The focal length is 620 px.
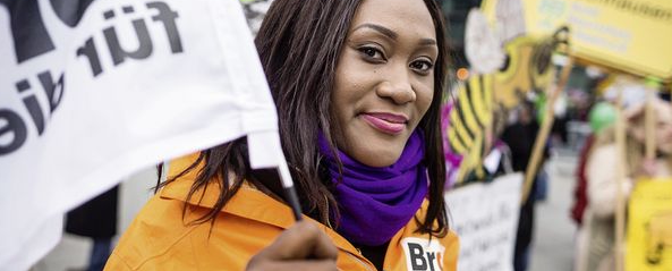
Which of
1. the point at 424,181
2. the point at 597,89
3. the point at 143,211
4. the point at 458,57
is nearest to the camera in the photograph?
the point at 143,211

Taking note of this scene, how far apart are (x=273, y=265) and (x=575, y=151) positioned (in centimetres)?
1949

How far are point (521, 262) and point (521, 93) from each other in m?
1.88

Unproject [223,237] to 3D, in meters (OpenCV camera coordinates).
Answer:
(-0.22, 0.20, 1.20)

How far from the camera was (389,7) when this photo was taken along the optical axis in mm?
1307

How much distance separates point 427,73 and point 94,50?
74cm

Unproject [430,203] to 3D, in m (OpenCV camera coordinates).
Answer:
(0.25, 0.18, 1.65)

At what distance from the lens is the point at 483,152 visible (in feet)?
9.80

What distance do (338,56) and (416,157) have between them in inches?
14.7

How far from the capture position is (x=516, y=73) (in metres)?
2.98

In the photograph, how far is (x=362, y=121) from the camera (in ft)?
4.27

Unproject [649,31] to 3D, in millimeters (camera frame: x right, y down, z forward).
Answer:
(1660, -551, 3198)

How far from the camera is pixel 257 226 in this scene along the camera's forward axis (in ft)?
4.02

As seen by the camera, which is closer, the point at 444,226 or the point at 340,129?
the point at 340,129

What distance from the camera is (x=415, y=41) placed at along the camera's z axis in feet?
4.32

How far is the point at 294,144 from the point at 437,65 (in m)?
0.55

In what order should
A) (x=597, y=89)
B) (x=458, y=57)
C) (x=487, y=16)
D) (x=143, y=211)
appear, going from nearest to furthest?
(x=143, y=211), (x=458, y=57), (x=487, y=16), (x=597, y=89)

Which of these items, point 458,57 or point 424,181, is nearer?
point 424,181

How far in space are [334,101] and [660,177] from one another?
2763mm

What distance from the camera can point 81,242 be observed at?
6430mm

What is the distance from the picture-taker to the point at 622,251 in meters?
3.28

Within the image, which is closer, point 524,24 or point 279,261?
point 279,261

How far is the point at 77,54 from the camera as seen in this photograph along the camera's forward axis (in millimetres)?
937
